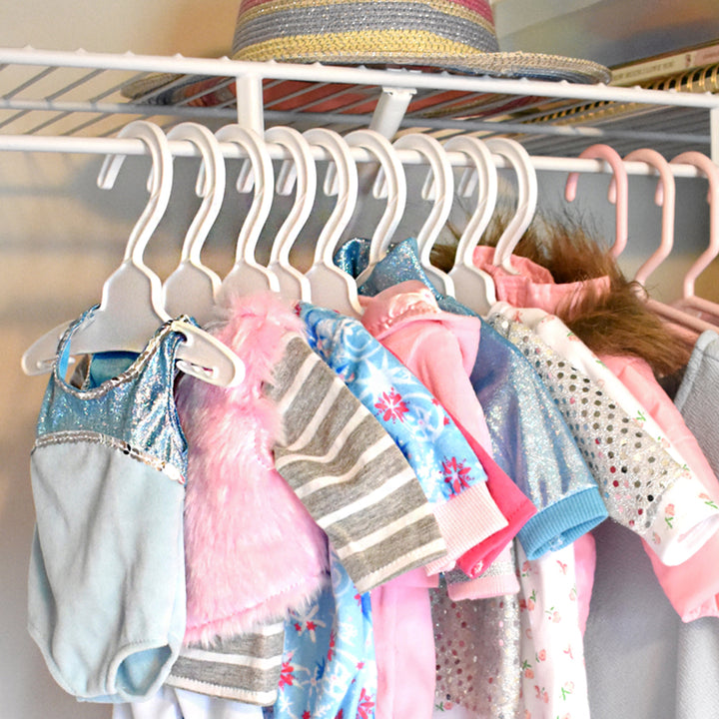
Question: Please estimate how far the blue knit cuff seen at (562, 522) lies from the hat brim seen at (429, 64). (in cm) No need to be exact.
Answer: 25 centimetres.

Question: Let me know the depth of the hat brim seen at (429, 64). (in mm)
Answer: 759 millimetres.

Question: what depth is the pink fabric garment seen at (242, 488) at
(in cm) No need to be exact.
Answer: 64 centimetres.

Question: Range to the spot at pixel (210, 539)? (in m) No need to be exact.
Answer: 0.64 metres.

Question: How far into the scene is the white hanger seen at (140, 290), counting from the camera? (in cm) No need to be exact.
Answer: 68 centimetres.

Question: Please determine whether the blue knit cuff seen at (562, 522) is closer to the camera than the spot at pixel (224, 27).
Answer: Yes.

